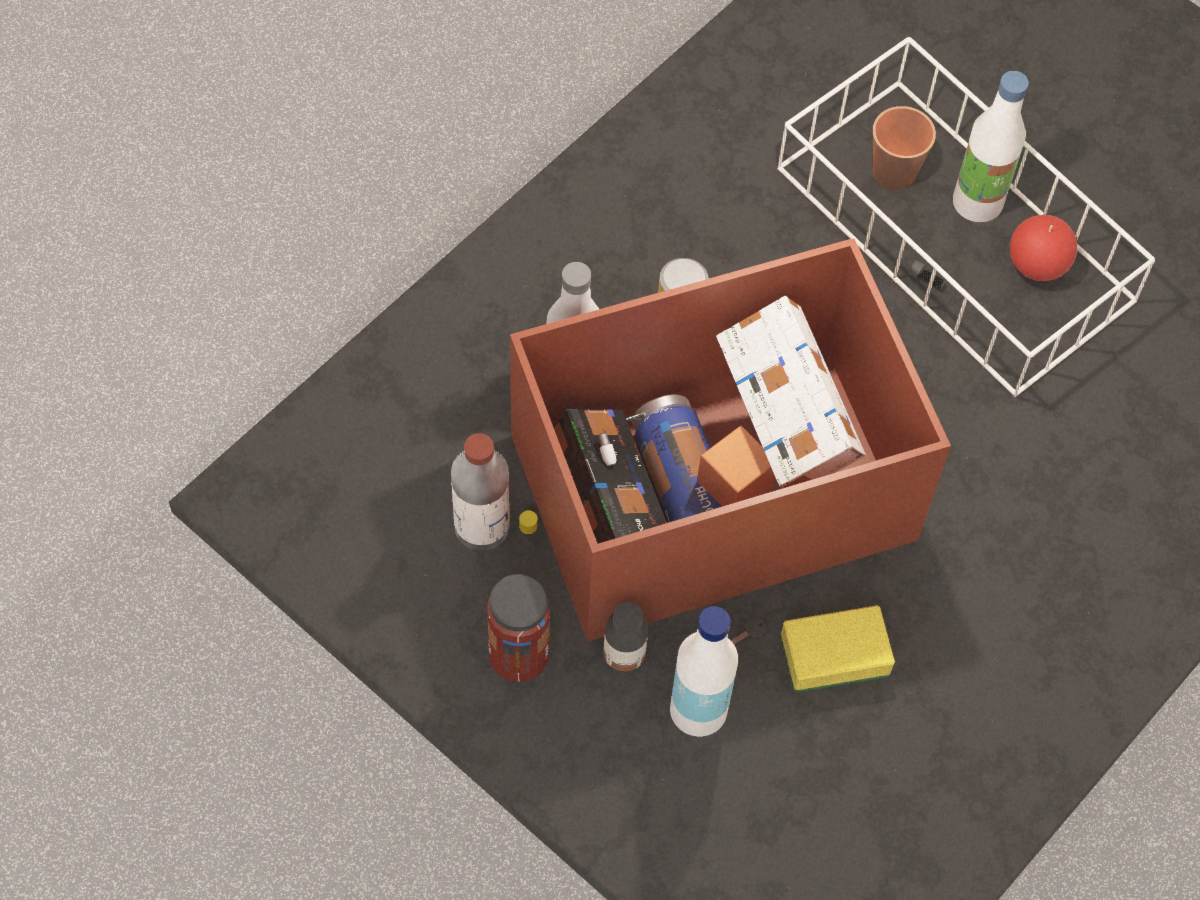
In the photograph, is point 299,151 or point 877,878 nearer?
point 877,878

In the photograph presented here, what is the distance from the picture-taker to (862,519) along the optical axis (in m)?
2.422

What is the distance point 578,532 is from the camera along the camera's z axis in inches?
91.03

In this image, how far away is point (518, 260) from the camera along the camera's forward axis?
267.9cm

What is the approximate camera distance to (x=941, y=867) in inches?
92.74

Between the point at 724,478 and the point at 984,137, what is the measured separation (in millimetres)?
519

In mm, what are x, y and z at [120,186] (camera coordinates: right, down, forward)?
(-778, -427, 3773)

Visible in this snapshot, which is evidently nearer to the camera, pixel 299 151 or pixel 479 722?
pixel 479 722

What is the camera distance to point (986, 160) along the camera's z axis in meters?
2.617

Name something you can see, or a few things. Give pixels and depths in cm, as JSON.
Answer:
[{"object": "box", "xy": [790, 394], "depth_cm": 239.7}, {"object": "bottle", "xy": [480, 494], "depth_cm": 238.9}]

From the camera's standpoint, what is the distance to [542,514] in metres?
2.512

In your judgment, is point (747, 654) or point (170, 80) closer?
point (747, 654)

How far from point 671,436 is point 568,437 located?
11.2 cm

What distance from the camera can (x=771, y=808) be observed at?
2379mm

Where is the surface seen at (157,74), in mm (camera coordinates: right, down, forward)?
(-738, -626, 3879)

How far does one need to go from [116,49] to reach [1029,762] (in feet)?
7.179

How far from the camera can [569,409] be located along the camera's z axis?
2.547 meters

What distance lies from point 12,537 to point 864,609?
1549 mm
